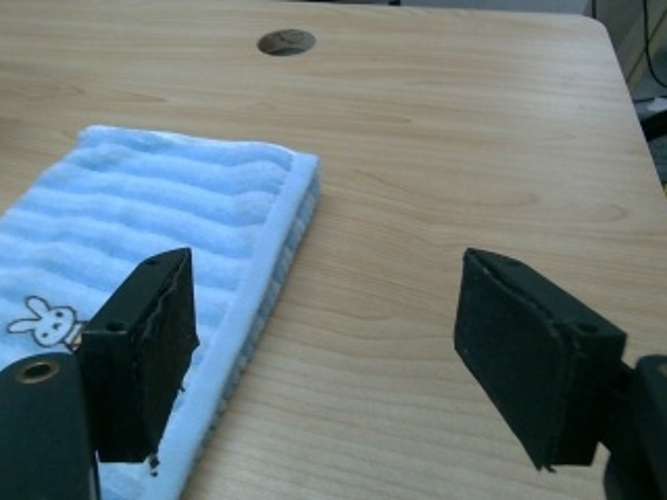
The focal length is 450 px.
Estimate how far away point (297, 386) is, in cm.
17.9
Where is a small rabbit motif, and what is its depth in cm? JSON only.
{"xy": [55, 328], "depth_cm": 18.7}
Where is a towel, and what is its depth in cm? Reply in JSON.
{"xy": [151, 192], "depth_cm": 23.7}
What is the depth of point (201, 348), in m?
0.176
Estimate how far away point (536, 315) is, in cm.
7.4
